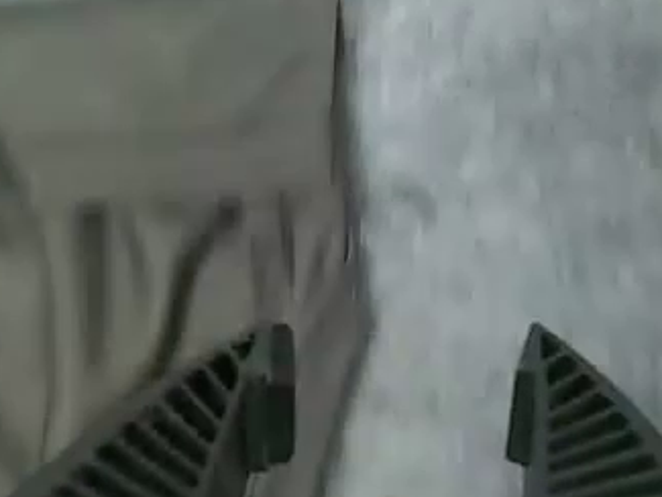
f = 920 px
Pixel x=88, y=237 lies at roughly 25.1 centimetres from the camera.
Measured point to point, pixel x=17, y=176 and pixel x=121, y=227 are 3.1 centimetres apart.
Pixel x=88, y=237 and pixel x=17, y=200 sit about 2.1 centimetres from each other.
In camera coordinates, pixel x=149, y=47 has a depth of 25.1 centimetres.
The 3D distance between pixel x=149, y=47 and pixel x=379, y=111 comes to 6.5 centimetres.
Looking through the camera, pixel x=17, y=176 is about 25.1 centimetres away.
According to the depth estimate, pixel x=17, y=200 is 25.0 centimetres from the camera.
